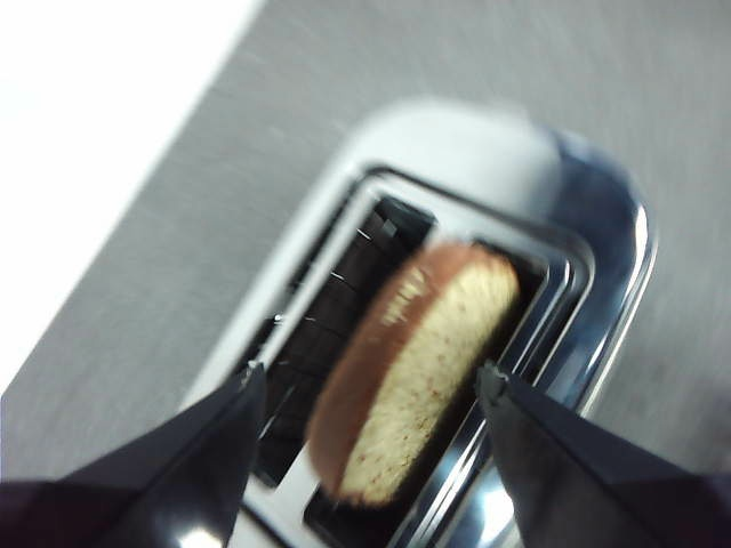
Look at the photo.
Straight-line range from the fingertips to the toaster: 13 cm.
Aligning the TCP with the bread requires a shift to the right.
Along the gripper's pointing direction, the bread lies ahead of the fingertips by 4 cm.
